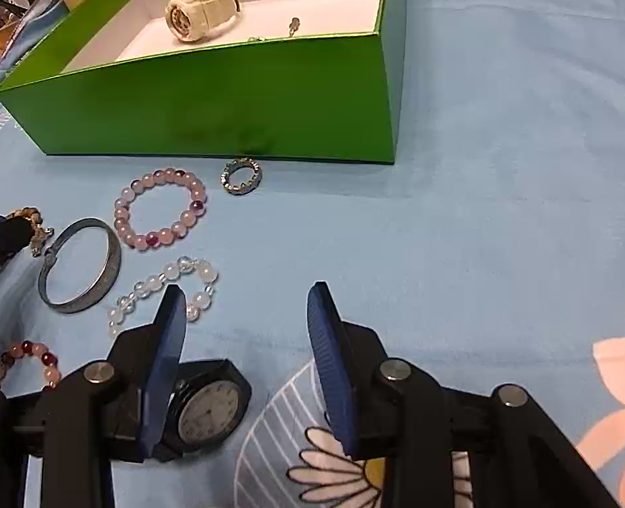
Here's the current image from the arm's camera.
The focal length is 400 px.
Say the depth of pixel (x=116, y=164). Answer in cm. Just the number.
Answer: 24.3
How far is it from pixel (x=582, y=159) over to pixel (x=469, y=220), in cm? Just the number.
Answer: 7.9
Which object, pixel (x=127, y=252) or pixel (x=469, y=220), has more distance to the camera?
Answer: pixel (x=127, y=252)
